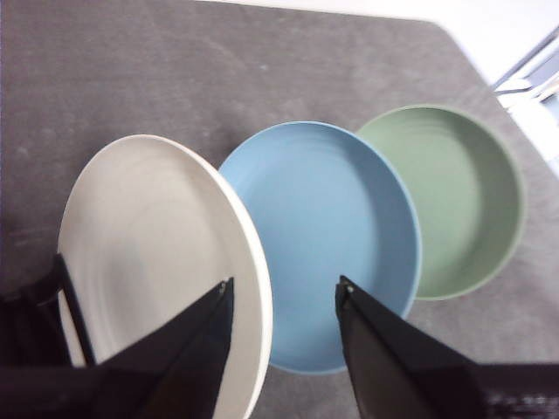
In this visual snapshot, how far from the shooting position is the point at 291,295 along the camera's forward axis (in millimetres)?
351

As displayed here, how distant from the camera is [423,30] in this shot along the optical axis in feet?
3.00

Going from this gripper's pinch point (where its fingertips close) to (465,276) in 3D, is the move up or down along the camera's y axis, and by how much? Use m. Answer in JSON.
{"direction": "down", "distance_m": 0.038}

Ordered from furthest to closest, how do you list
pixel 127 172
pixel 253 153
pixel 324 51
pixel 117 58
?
1. pixel 324 51
2. pixel 117 58
3. pixel 253 153
4. pixel 127 172

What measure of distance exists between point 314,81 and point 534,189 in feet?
1.55

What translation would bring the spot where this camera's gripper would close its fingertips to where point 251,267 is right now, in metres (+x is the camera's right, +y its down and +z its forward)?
(-0.018, 0.003, 0.072)

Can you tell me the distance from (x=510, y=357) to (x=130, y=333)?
1.556 ft

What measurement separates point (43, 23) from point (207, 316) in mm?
516

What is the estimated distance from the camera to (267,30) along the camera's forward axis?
25.54 inches

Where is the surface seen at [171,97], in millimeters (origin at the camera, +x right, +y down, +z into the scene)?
(-141, -139, 491)

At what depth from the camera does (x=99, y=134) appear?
0.42 meters

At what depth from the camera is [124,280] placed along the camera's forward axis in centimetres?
29.3

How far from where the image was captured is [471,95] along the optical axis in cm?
84.4

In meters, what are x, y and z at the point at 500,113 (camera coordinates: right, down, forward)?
(0.460, -0.209, 0.859)

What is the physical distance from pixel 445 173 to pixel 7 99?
1.482 feet

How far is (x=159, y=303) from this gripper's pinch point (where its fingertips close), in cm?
17.8

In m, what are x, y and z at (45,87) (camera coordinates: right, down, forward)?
(-0.255, -0.130, 0.423)

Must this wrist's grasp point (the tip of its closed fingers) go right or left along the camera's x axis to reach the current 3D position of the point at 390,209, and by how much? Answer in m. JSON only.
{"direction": "right", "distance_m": 0.080}

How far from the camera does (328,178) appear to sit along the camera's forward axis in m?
0.34

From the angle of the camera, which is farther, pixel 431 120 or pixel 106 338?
pixel 431 120

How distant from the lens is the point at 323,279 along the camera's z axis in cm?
33.8

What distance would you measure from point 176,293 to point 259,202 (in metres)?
0.13

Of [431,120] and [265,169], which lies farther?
[431,120]

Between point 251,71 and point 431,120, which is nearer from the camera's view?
point 431,120

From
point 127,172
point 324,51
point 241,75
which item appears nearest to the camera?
point 127,172

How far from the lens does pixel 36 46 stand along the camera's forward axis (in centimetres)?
44.3

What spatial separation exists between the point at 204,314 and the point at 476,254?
358 mm
